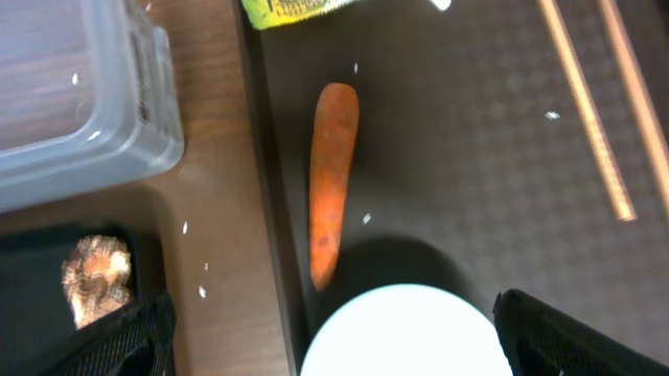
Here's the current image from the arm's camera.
* **Euclidean distance the white bowl located at (408, 330) to the orange carrot located at (336, 121):** 13.5 cm
* **length of the orange carrot located at (336, 121):** 13.7 cm
* **the orange carrot located at (336, 121) span across:** 2.4 cm
